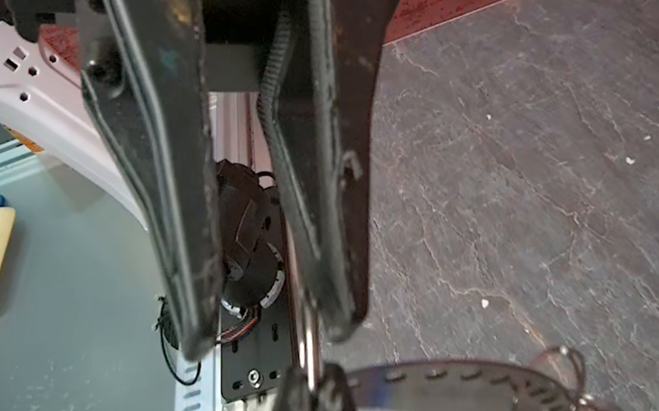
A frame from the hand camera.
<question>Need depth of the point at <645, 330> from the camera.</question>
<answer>18.6 inches.</answer>
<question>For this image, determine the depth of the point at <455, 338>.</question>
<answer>20.3 inches.</answer>
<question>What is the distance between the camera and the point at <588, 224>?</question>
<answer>20.7 inches.</answer>
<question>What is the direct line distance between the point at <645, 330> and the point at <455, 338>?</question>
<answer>5.5 inches.</answer>
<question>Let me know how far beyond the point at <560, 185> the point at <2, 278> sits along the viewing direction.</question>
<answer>6.6 inches.</answer>
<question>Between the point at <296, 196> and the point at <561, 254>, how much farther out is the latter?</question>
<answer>15.6 inches.</answer>
